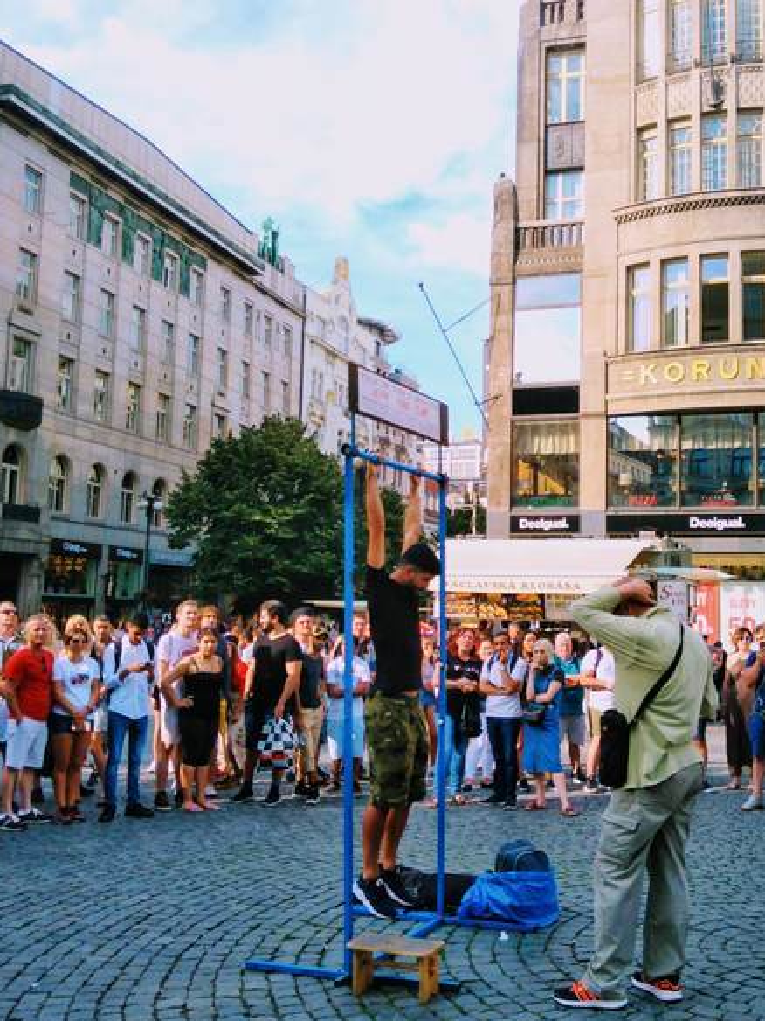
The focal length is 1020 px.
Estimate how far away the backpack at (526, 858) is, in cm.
641.4
